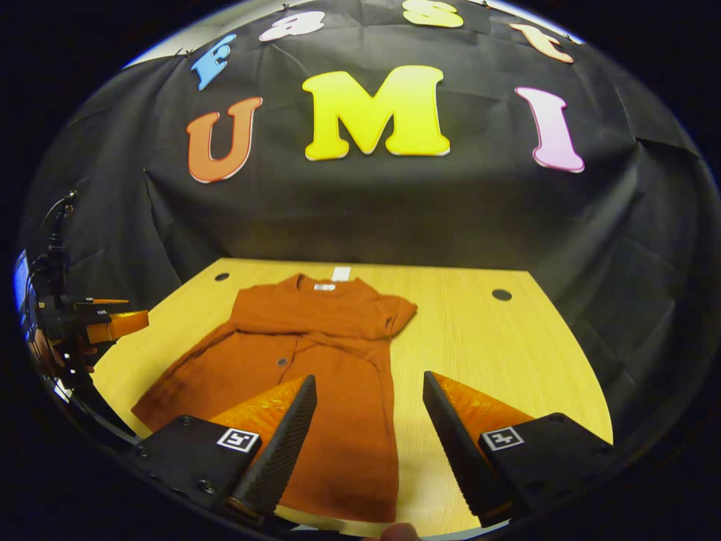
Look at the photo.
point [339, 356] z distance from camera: 391 mm
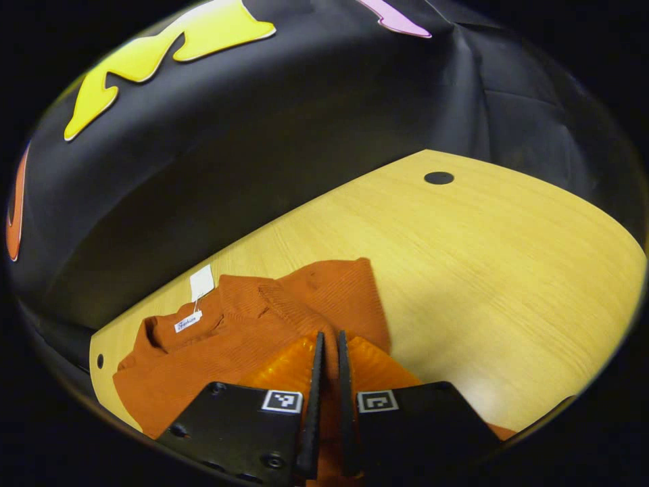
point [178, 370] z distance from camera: 146 mm
